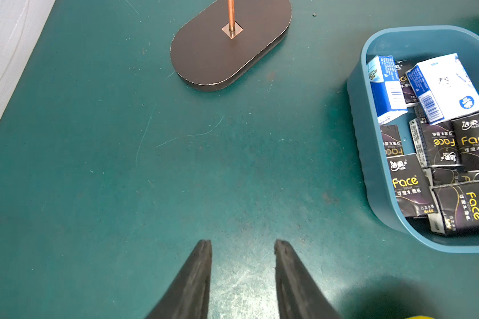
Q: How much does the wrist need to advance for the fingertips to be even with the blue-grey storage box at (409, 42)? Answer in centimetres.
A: 22.2 cm
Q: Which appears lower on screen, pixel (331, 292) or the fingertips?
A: Pixel (331, 292)
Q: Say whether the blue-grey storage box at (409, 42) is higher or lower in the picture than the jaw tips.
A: Higher
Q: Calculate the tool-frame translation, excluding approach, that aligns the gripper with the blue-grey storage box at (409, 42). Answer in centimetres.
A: Right 22.1 cm; up 8.6 cm
